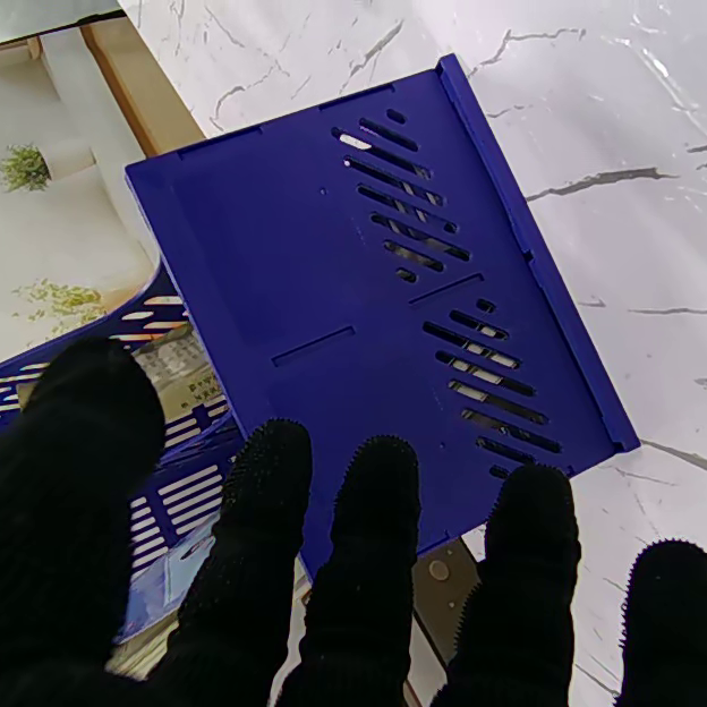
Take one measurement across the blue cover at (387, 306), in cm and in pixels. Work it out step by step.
Real span: about 12.5 cm
Endpoints: (222, 385), (539, 235)
Apparent span = sqrt((539 - 222)^2 + (385 - 235)^2) = 351 px
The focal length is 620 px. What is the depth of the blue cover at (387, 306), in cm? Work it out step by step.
Depth = focal length * real span / apparent span = 620 * 12.5 / 351 = 22.1 cm
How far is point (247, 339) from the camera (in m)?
0.204
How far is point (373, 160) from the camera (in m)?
0.220
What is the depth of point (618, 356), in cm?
21.3
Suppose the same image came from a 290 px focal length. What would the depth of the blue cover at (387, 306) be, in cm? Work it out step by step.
Depth = focal length * real span / apparent span = 290 * 12.5 / 351 = 10.3 cm
